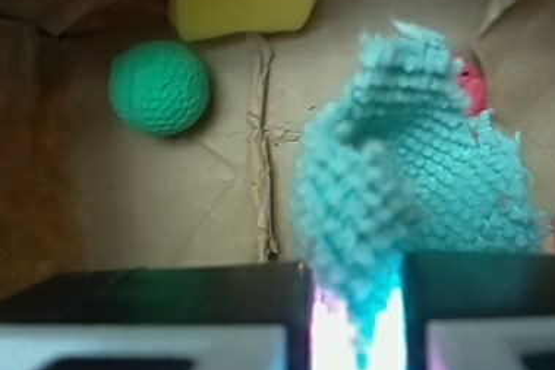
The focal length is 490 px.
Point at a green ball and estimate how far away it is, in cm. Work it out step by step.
Pixel: (160, 84)
Edges: (110, 88), (208, 88)
Apparent size = 208 − 110 = 98 px
Actual size ≈ 4.1 cm
Distance = focal length × actual size ÷ apparent size = 490 × 4.1 ÷ 98 = 20.5 cm
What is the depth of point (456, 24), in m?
0.229
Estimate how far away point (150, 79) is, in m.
0.201
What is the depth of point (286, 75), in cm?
22.7
